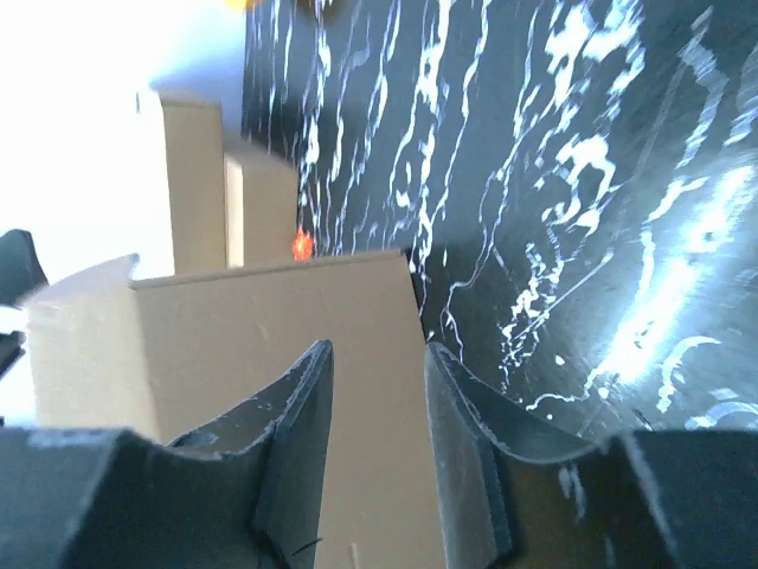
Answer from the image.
**Which side of the image, right or left, is nearer to the box at 262,180?**
left

**When adding a border on one side to centre the cardboard at 154,356, which side gets the border, left or right?**
left

